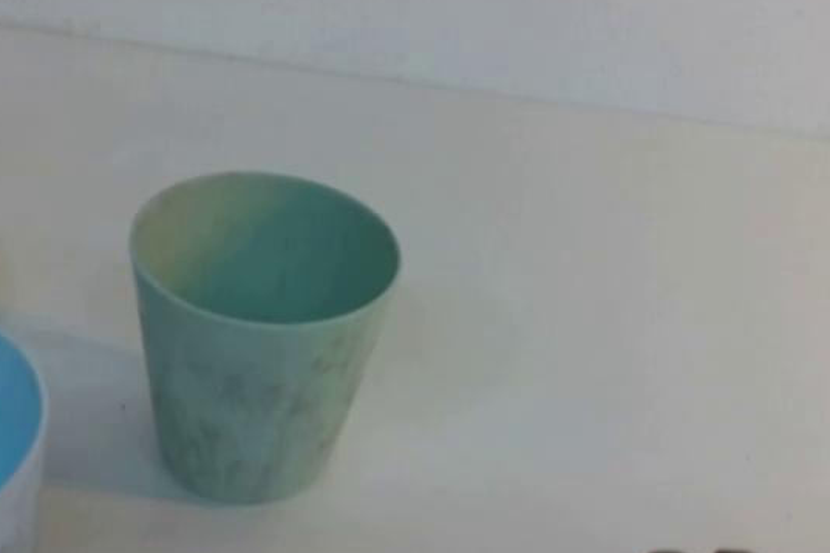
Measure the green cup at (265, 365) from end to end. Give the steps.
Actual size ≈ 10.7 cm
Opposite edges: (265, 173), (265, 501)
Size in pixels = 501 - 173 = 328 px
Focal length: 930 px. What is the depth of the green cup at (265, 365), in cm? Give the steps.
Distance = focal length * actual size / size in pixels = 930 * 10.7 / 328 = 30.3 cm
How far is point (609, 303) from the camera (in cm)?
44.0
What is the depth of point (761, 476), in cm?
37.2
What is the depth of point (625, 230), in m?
0.49
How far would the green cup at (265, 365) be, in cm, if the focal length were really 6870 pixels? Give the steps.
Distance = focal length * actual size / size in pixels = 6870 * 10.7 / 328 = 224.1 cm
